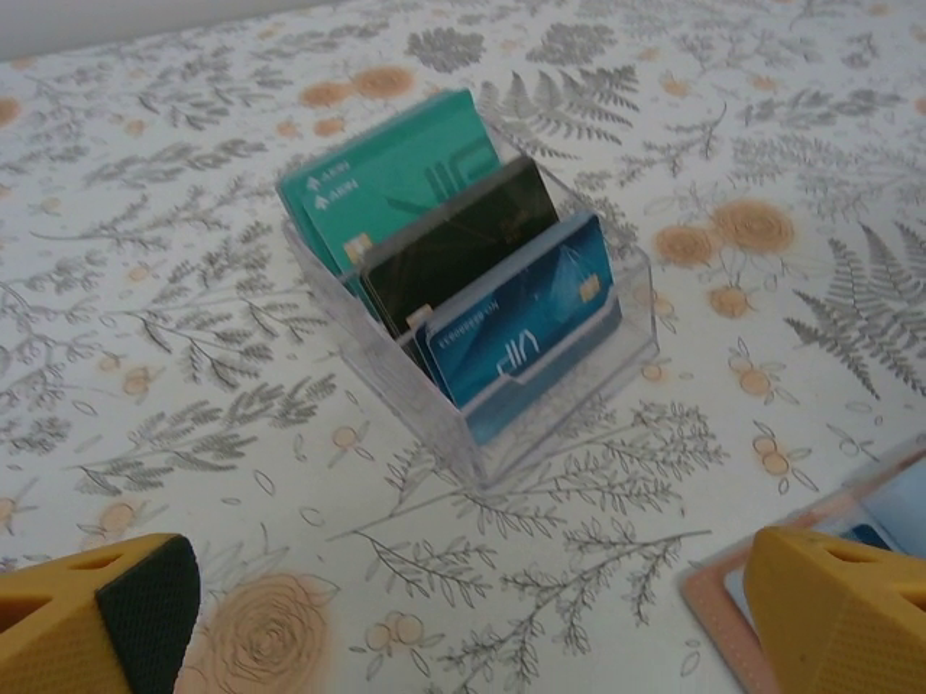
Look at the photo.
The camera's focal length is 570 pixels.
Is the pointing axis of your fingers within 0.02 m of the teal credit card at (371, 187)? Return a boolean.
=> False
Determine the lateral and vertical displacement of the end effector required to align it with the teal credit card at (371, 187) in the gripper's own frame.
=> 0.037 m left, 0.034 m up
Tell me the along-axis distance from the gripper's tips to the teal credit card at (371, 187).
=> 0.154 m
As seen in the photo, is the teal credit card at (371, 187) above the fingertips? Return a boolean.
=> True
